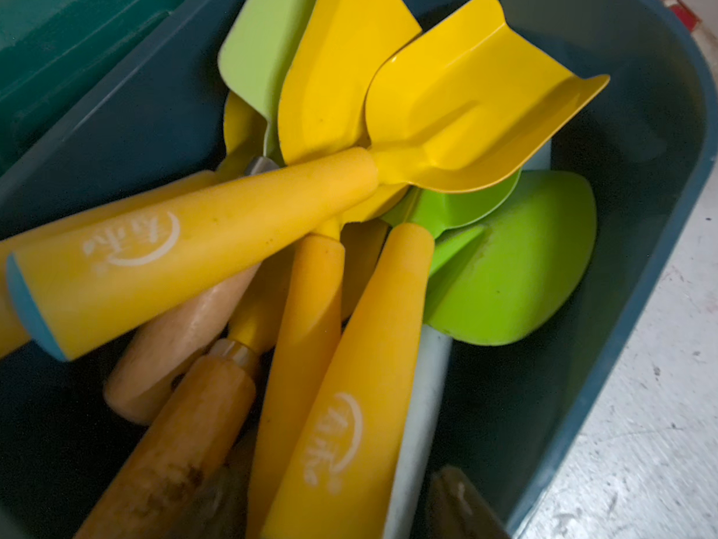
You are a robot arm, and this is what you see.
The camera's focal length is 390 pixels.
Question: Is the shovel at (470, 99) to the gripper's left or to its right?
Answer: right

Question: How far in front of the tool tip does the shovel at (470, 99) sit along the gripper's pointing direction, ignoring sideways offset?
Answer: ~4.4 inches

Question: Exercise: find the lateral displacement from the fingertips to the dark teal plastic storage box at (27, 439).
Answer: left 3.6 inches

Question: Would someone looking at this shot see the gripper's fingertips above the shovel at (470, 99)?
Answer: no

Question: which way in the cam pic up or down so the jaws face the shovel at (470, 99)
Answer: up

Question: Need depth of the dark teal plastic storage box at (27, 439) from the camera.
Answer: ~4.4 inches

